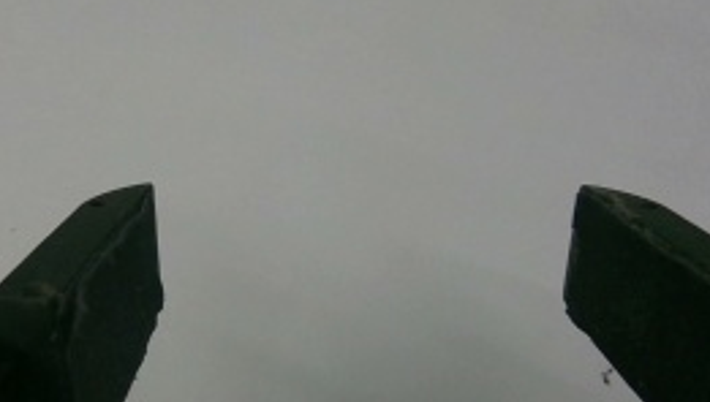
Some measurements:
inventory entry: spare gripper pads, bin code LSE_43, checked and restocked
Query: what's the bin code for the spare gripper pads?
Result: LSE_43
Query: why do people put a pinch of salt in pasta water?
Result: it seasons the pasta while it cooks so it doesn't taste bland.
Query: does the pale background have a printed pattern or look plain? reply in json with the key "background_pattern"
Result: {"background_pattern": "plain"}
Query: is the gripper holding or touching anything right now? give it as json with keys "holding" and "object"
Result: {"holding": false, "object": null}
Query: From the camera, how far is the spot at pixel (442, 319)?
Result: about 6.7 inches
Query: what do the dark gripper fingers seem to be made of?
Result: they look like they're made of dark plastic or rubber.
